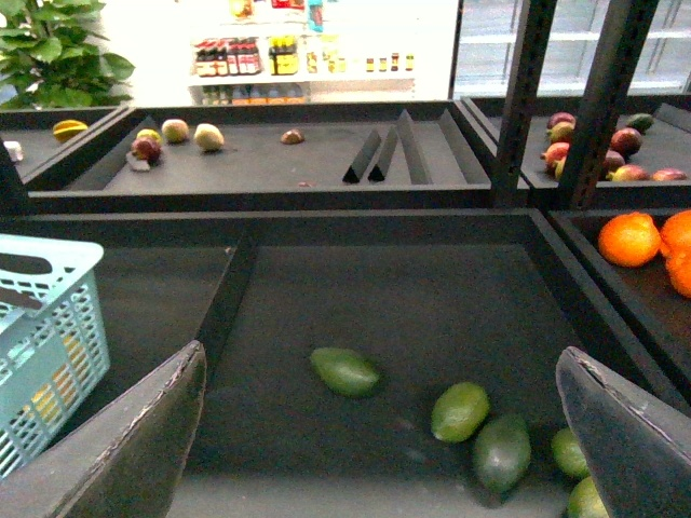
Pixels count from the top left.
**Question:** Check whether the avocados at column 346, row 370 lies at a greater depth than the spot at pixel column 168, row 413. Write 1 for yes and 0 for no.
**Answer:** 1

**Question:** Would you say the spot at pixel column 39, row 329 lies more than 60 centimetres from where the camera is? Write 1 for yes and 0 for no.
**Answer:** 0

